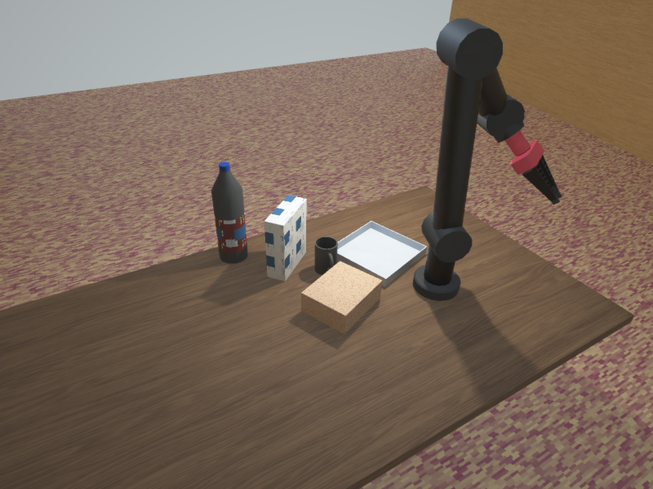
In terms of distance to the camera, which is greater: the box at pixel (341, 297) or the tray at pixel (379, 252)?
a. the box
b. the tray
b
I'm checking: the mug at pixel (325, 255) further than 0.8 meters from the camera?
a. No
b. Yes
b
Point (351, 284) closer than point (370, 381)?
a. No
b. Yes
a
What depth does the camera see point (477, 222) at?
a. 1.19 meters
b. 1.69 meters
b
Checking: how far is point (567, 412) from my camera right now?
a. 1.15 meters
b. 1.86 meters
b
What depth would a depth sensor at the camera report for point (441, 214)?
a. 2.26 meters
b. 4.22 meters
c. 1.21 meters
d. 0.65 meters
c
How far off is point (154, 380) from whoever took this picture?
a. 1.08 meters
b. 0.71 meters
a
